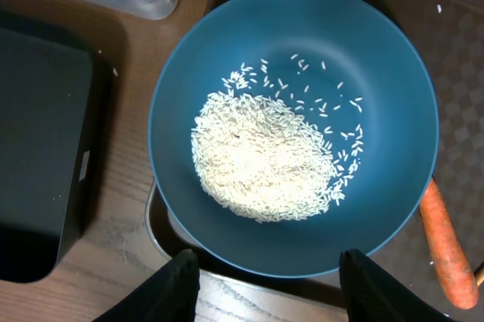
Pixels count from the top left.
Question: Suppose another picture is butted against this photo's right edge. Is the blue bowl seen at (336, 31) nearer that shared border than the opposite edge?
Answer: Yes.

Question: From the camera's view, which side of the gripper is the carrot not on, right or left?
Answer: Left.

Question: Which way should the gripper move sideways to back away from the carrot, right or left, from the camera's view?
Answer: Left.

